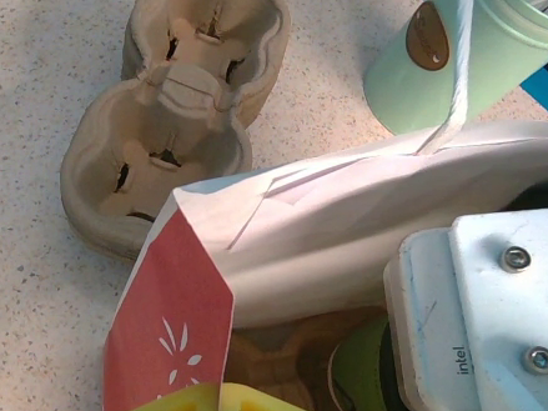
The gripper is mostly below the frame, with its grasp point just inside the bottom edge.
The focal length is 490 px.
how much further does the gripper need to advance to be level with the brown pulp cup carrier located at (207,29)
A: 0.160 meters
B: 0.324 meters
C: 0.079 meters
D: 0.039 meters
B
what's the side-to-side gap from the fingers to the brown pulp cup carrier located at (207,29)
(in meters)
left by 0.010 meters
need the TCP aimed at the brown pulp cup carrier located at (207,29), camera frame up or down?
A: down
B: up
B
